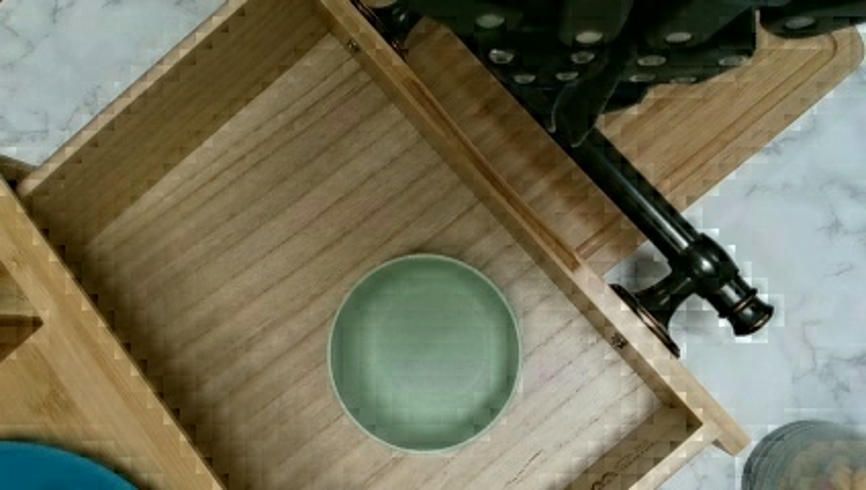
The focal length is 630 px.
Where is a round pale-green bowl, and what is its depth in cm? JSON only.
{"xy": [425, 354], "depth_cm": 40.7}
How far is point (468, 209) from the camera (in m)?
0.42
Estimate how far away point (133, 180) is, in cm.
42.1
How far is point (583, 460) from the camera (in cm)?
39.5
